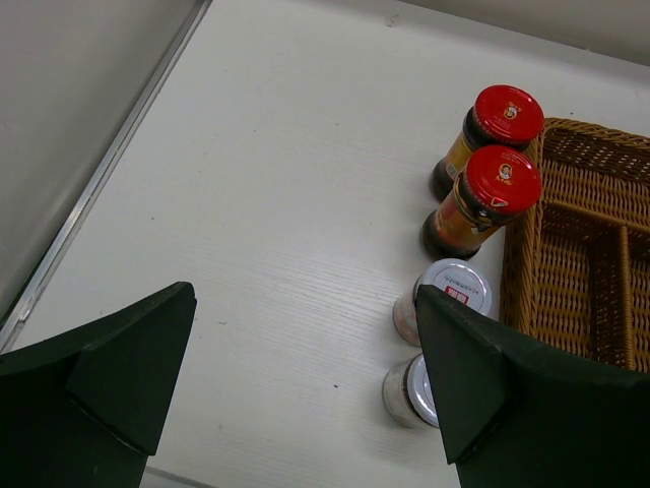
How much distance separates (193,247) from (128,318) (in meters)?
0.33

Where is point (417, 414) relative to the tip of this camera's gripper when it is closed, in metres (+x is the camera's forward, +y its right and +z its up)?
(0.151, 0.081, -0.109)

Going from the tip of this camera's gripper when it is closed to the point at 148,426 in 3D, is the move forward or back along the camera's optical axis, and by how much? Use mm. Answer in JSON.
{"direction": "back", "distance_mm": 37}

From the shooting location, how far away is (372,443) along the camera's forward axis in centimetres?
36.7

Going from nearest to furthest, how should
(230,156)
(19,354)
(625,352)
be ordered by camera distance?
(19,354)
(625,352)
(230,156)

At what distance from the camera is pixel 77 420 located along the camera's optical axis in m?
0.08

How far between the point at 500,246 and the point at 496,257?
0.02 m

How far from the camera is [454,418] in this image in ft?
0.35

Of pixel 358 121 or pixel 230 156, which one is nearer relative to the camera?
pixel 230 156

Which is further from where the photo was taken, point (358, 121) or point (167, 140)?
point (358, 121)

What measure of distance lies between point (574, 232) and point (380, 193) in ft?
0.73

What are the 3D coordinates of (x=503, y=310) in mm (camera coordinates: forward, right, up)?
(416, 195, -66)

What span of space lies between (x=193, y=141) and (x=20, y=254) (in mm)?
226

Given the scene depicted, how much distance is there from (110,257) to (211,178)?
0.459 ft

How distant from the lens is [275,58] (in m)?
0.55

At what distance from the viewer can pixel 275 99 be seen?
20.39 inches

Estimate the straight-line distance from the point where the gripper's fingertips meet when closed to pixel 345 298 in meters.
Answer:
0.28

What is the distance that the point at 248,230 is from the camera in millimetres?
441

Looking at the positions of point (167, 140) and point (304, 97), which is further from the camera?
point (304, 97)

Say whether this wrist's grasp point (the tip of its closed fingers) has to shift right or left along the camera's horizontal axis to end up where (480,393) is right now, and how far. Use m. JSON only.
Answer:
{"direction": "right", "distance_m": 0.042}

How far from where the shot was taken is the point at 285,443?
1.187ft

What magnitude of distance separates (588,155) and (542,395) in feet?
1.77

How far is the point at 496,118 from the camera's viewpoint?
362mm

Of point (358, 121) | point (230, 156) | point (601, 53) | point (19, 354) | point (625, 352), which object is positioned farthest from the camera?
point (601, 53)

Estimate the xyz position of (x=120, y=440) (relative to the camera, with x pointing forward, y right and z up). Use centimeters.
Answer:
(9.7, -4.9, -4.8)

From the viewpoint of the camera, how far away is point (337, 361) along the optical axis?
393 millimetres

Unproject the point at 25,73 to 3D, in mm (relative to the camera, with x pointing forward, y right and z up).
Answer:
(389, -287, 171)
